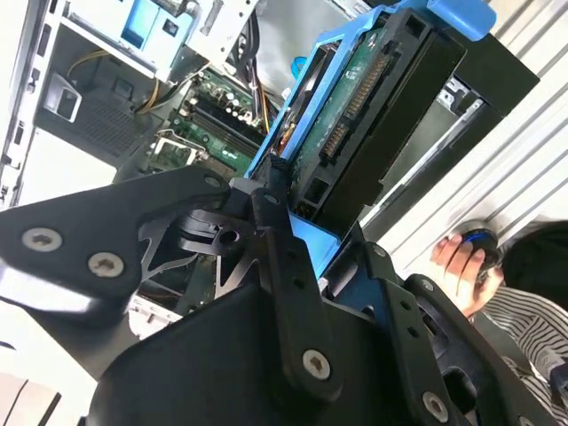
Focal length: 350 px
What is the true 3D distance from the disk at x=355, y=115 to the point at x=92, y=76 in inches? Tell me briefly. They're about 17.2 inches apart.
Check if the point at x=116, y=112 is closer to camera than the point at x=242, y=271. no
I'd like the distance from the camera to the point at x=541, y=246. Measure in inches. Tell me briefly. About 31.7 inches.
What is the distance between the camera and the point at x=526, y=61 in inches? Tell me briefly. Depth: 16.9 inches.
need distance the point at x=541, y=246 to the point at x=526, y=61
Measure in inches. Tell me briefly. That's roughly 21.6 inches.
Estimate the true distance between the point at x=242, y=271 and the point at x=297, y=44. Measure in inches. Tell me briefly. Best guess: 15.2 inches.
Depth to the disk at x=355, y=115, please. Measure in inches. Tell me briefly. Looks like 4.7 inches.
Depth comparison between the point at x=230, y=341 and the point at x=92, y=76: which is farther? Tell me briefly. The point at x=92, y=76, it's more distant.
